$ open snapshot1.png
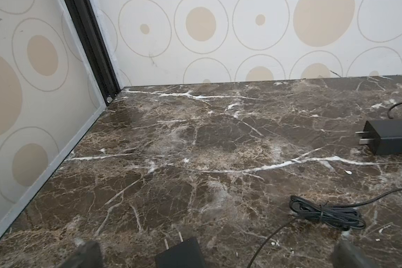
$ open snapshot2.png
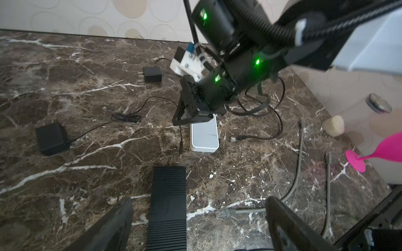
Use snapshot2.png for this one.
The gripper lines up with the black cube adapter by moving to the left.
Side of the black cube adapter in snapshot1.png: right.
